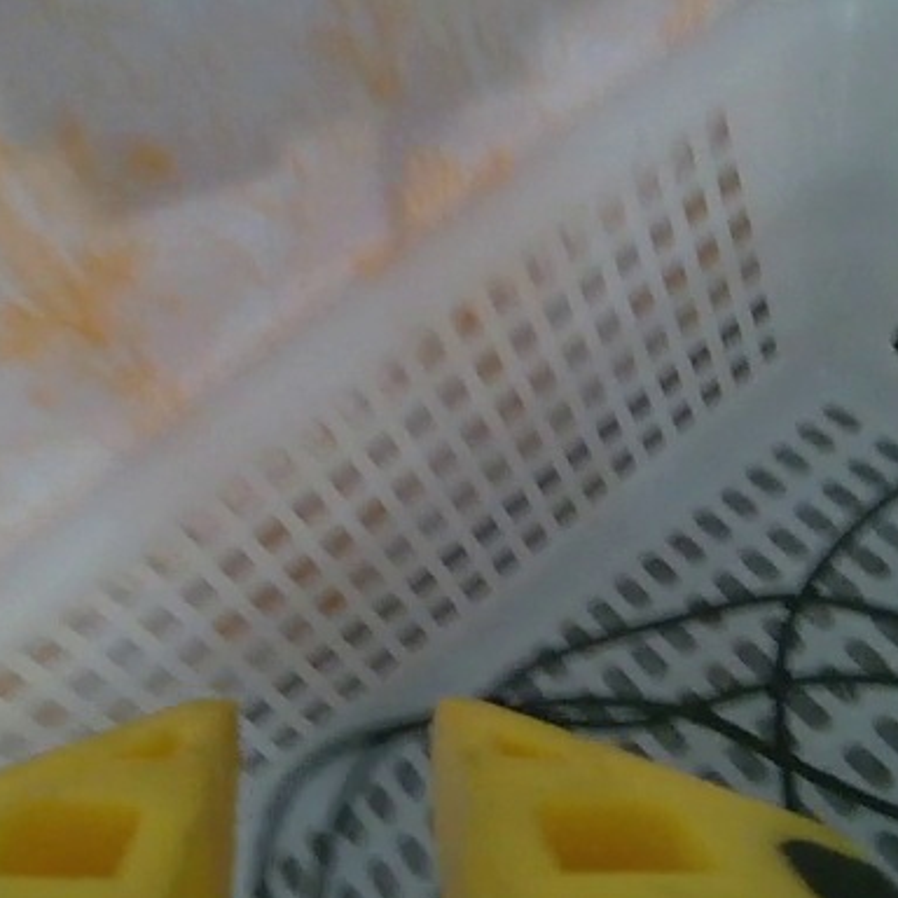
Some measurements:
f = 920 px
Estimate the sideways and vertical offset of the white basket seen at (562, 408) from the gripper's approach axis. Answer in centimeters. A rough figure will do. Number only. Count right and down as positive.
(6, 3)
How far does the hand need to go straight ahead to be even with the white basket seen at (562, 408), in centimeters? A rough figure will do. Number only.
14
